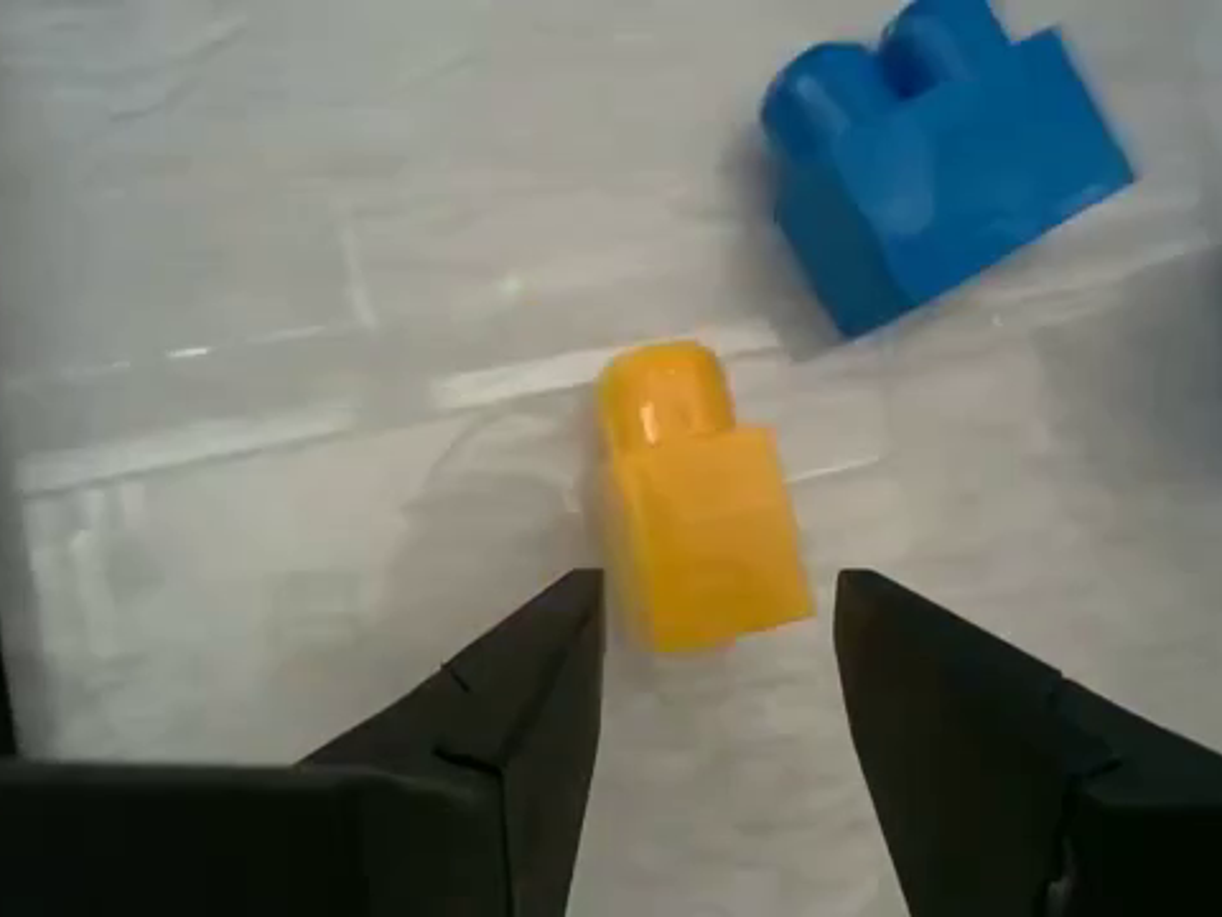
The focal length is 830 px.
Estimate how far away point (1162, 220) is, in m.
0.214
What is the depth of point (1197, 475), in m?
0.209
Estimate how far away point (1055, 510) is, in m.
0.202
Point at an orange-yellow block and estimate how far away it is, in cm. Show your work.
Position in the image: (706, 576)
Endpoints: (662, 346), (719, 644)
Apparent size = sqrt((719 - 662)^2 + (644 - 346)^2) = 303 px
Actual size ≈ 5.8 cm
Depth = focal length * actual size / apparent size = 830 * 5.8 / 303 = 15.9 cm
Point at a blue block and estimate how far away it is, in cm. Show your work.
Position in the image: (945, 149)
Endpoints: (780, 223), (1074, 64)
Apparent size = sqrt((1074 - 780)^2 + (223 - 64)^2) = 334 px
Actual size ≈ 6.9 cm
Depth = focal length * actual size / apparent size = 830 * 6.9 / 334 = 17.1 cm
